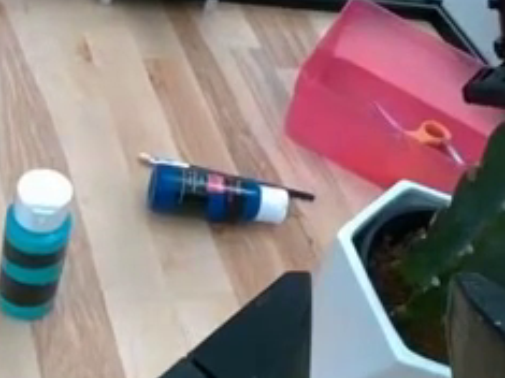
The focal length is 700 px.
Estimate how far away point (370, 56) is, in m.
0.731
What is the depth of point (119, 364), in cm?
41.4
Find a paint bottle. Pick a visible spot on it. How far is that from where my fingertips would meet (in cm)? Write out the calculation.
Where the fingertips would meet: at (383, 300), depth: about 10.9 cm
Paint bottle: at (41, 209), depth: about 35.7 cm
Forward = object depth - fingertip depth = 35.7 - 10.9 = 24.8 cm
Right of the fingertips: about -15.0 cm
Down from the fingertips: about -0.4 cm
Total distance = sqrt(forward^2 + right^2 + down^2) = sqrt(24.8^2 + (-15.0)^2 + (-0.4)^2) = 29.0 cm
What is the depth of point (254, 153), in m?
0.590
